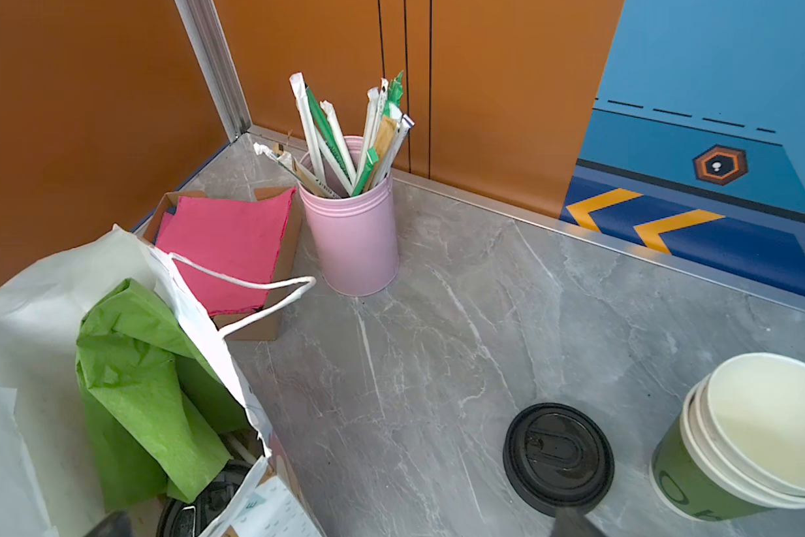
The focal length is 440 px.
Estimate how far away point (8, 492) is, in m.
0.233
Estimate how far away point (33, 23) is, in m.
0.566
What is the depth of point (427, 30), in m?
0.548
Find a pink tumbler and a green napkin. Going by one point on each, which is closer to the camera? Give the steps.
Pink tumbler: at (350, 224), depth ≈ 48.2 cm
Green napkin: at (158, 404), depth ≈ 31.0 cm
Depths: 31.0 < 48.2
Closer to the camera: green napkin
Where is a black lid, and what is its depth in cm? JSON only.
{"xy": [559, 455], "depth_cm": 38.5}
